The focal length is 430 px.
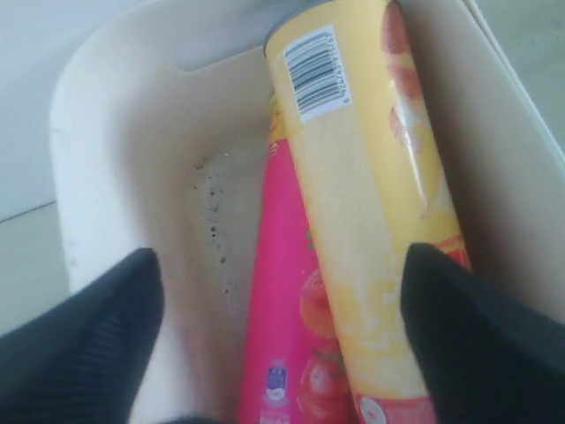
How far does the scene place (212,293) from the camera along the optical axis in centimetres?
30.0

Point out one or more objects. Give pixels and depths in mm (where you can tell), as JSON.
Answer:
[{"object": "pink tube", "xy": [282, 292]}, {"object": "yellow-orange chip tube", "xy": [362, 195], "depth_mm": 177}]

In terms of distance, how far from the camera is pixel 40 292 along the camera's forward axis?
0.353m

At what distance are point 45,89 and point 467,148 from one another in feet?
0.716

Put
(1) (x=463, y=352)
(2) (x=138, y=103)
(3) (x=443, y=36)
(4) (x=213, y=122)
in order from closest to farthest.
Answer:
(1) (x=463, y=352)
(3) (x=443, y=36)
(2) (x=138, y=103)
(4) (x=213, y=122)

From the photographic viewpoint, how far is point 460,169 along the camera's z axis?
20.2cm

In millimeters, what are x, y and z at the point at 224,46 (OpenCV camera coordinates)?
(-31, -81, 242)

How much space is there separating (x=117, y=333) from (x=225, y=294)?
0.726 ft

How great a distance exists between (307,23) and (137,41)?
0.087 m

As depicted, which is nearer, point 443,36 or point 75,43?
point 443,36

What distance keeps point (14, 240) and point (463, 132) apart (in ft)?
1.182

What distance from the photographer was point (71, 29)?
20.8cm

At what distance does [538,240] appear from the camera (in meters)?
0.164

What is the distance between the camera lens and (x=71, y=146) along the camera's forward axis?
209mm

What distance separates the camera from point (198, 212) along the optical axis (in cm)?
31.7

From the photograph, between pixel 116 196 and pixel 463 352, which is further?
pixel 116 196

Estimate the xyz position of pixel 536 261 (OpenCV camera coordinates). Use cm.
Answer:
(9.7, 2.6, 16.7)

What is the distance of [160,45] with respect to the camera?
0.738ft
